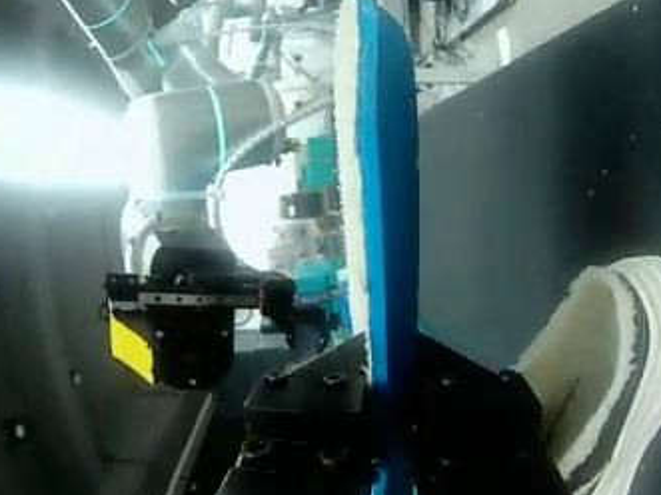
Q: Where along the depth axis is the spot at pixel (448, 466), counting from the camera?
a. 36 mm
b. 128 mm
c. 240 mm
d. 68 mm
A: d
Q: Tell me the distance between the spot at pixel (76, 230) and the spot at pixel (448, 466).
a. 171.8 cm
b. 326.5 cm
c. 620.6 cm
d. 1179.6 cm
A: b
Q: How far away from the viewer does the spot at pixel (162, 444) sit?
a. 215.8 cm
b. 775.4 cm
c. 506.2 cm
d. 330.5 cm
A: d
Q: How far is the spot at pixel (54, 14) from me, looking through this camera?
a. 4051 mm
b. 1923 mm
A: b
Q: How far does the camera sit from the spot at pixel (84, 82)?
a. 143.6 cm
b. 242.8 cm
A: b
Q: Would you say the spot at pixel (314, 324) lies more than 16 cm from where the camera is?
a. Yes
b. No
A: a
